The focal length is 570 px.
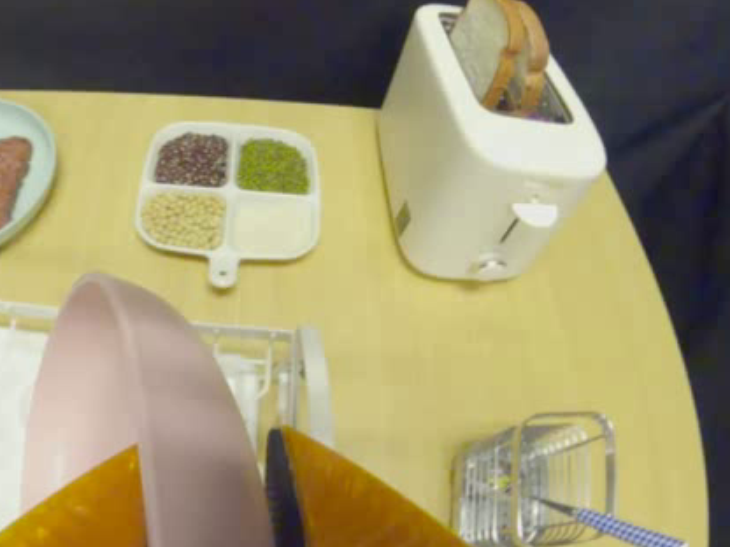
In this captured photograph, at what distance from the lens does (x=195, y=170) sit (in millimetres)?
503

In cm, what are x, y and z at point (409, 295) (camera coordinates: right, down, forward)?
(3.9, 2.2, 49.1)

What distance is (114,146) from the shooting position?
51.2cm

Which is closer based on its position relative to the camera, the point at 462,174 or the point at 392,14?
the point at 462,174

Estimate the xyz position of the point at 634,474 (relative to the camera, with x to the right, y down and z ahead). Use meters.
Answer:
(0.253, 0.207, 0.433)

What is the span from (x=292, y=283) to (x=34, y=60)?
44.1cm

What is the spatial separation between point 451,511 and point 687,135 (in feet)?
2.748

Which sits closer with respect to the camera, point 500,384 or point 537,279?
point 500,384

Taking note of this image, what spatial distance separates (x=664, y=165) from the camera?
922 millimetres

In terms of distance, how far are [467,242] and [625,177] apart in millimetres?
642

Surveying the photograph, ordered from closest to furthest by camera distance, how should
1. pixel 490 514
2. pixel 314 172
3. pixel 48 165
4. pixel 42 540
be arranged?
pixel 42 540 → pixel 490 514 → pixel 48 165 → pixel 314 172

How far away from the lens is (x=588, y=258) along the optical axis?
1.878ft

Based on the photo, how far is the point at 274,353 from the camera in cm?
41.0

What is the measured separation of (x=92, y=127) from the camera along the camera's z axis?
1.712ft

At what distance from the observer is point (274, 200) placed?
1.649 feet

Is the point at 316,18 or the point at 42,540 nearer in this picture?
the point at 42,540

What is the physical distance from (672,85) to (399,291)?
2.086ft

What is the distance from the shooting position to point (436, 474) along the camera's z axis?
394 millimetres

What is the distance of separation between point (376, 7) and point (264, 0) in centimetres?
12.8

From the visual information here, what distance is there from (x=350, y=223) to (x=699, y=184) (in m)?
0.729

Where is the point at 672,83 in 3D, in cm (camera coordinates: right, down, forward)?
(50.7, -31.2, 74.2)

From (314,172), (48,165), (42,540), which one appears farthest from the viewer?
(314,172)

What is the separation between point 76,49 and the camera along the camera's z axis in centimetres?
54.0
